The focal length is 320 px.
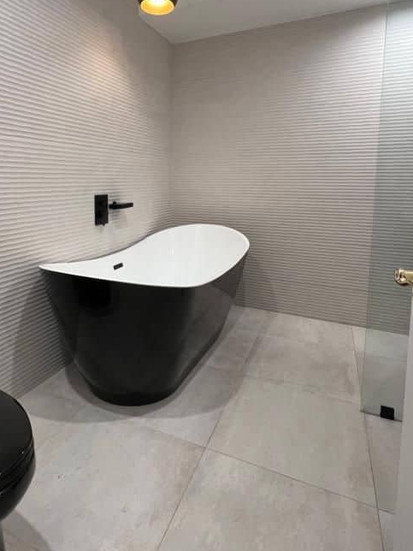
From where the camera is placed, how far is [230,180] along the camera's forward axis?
290 cm

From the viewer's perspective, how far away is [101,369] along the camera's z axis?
1.62 m

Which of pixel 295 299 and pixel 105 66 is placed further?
pixel 295 299

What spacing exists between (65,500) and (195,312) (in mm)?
833

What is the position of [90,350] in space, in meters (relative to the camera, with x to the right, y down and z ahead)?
(-0.57, 0.34, 1.58)

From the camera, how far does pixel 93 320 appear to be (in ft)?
4.86

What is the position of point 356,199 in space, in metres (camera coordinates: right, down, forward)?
(1.13, -0.63, 2.63)

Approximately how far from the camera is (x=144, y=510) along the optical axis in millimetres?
1258

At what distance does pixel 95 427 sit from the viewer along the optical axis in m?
1.58

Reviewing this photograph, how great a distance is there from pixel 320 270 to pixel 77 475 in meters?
2.22

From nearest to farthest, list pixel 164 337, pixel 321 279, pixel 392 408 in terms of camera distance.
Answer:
pixel 164 337, pixel 392 408, pixel 321 279

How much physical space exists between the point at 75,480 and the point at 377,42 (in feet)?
10.5

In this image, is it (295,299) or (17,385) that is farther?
(295,299)

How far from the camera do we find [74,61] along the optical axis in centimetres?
160

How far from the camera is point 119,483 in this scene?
1333mm

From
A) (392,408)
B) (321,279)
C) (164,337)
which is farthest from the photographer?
(321,279)

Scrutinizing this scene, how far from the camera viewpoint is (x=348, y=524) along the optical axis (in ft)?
4.34

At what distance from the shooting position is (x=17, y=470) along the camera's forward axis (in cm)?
79

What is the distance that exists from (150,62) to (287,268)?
2104mm

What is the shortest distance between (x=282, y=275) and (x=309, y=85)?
62.4 inches

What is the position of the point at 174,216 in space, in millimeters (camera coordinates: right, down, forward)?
(-336, -629, 3176)

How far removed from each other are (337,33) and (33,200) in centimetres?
254

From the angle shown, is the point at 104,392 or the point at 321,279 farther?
the point at 321,279
